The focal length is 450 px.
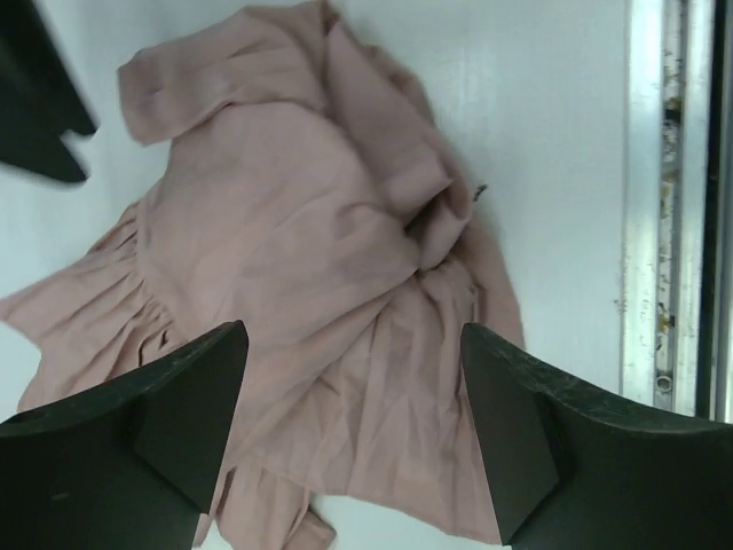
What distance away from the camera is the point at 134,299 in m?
0.31

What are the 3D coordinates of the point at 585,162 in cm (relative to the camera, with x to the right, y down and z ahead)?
(10.7, -5.9, 22.1)

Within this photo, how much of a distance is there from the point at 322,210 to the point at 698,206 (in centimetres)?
17.9

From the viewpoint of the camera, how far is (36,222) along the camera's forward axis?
402mm

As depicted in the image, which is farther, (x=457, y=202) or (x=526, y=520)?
(x=457, y=202)

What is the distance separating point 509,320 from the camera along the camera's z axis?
0.806 ft

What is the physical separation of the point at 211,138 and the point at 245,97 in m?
0.03

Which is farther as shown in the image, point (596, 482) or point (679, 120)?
point (679, 120)

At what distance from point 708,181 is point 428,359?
164 mm

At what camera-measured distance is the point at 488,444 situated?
0.12m

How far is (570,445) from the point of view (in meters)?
0.07

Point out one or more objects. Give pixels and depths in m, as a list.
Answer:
- skirt (298, 229): 0.230 m

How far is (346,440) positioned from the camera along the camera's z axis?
0.30m

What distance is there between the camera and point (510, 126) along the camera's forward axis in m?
0.23

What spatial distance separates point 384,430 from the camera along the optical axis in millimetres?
288

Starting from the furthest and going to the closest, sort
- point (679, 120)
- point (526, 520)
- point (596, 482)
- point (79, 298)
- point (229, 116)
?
point (79, 298), point (229, 116), point (679, 120), point (526, 520), point (596, 482)

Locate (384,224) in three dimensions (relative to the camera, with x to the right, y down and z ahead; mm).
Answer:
(7, -28, 222)

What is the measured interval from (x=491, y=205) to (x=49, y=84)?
23.0cm
